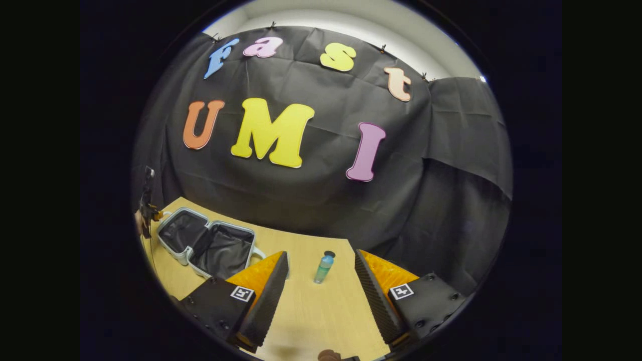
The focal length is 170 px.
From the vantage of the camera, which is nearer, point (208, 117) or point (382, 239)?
point (208, 117)

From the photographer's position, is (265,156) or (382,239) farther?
(382,239)

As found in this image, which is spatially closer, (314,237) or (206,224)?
(206,224)

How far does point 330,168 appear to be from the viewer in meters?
0.721

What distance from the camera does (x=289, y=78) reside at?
2.056 feet

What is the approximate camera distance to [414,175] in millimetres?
891

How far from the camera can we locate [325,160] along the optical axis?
2.337 ft

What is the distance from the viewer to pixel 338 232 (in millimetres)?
867

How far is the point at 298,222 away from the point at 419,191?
787mm

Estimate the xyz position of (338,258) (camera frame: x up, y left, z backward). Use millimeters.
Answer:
(-405, -73, -670)

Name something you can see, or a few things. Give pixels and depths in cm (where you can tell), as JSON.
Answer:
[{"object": "suitcase", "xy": [208, 243], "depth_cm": 48.8}, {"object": "light wooden tabletop", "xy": [311, 311]}]

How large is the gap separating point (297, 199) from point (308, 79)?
0.698 m

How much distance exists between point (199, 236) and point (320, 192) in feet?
1.974

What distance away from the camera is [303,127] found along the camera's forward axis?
2.230 ft

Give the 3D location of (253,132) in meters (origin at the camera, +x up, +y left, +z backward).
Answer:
(0.273, 0.327, -0.663)

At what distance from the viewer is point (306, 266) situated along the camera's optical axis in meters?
0.569

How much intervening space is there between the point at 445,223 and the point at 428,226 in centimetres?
11.7

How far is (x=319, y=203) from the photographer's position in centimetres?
78.6
